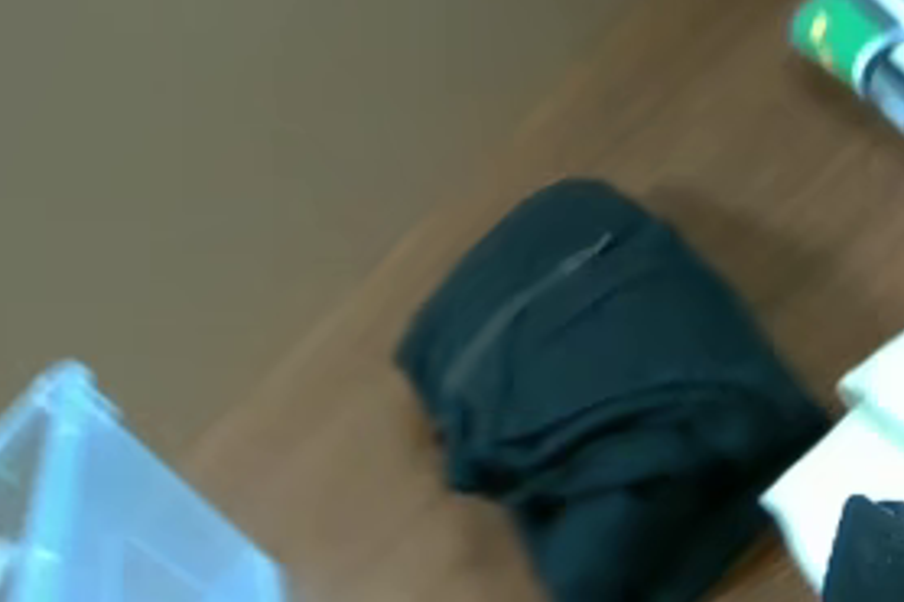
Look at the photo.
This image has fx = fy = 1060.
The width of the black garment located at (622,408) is 9.5 cm.
